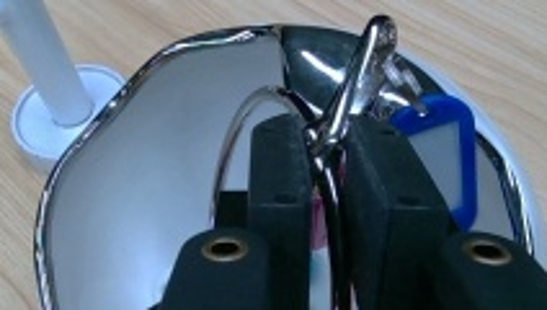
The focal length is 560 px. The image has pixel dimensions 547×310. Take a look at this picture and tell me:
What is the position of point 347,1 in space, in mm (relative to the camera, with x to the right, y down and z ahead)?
(42, -88, 319)

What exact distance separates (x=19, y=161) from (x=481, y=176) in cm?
22.7

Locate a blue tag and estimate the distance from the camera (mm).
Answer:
[439,151], 114 mm

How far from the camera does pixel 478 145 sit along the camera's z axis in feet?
0.386

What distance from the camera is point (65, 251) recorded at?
0.160m

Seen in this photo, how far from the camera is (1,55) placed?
1.036 ft

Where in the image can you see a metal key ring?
[339, 112]

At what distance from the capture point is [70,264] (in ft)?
0.528

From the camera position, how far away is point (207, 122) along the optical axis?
0.186 m

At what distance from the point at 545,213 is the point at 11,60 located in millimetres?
283

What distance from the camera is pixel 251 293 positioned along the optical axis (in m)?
0.065

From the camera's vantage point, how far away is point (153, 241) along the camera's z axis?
192mm

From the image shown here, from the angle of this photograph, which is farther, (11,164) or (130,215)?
(11,164)

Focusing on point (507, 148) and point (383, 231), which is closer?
point (383, 231)

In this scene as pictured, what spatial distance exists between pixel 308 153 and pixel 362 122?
13 millimetres

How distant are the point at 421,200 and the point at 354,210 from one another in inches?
0.62

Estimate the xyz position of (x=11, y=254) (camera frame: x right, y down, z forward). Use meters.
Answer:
(-0.114, 0.043, 0.246)

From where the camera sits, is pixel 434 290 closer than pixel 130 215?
Yes

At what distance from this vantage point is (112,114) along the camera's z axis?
0.169 metres
